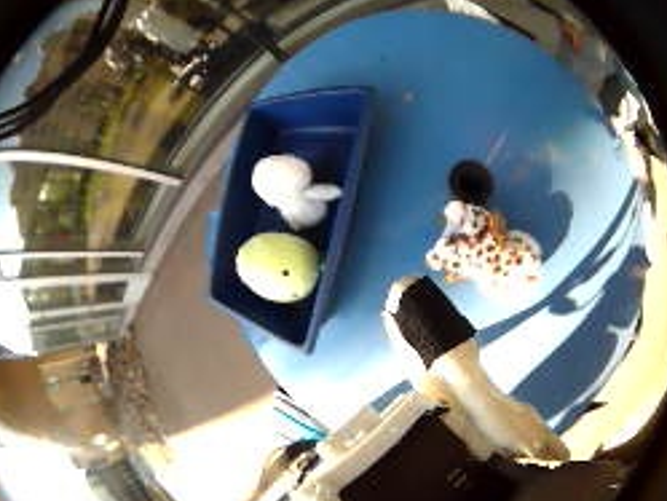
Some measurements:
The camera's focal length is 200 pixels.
In this photo, the way the spotted plush giraffe must go, left or right, to reach the white plush toy at <293, 188> is left.
Since the spotted plush giraffe won't move, the dark blue container at <344, 156> must go to the right in the image to meet it.
the on-screen vertical direction for getting the dark blue container at <344, 156> to the yellow-green round toy at <277, 266> is down
Left/right direction to push the spotted plush giraffe to the yellow-green round toy at <277, 266>: left.
the depth move for the spotted plush giraffe to reach the white plush toy at <293, 188>, relative to the camera, is farther
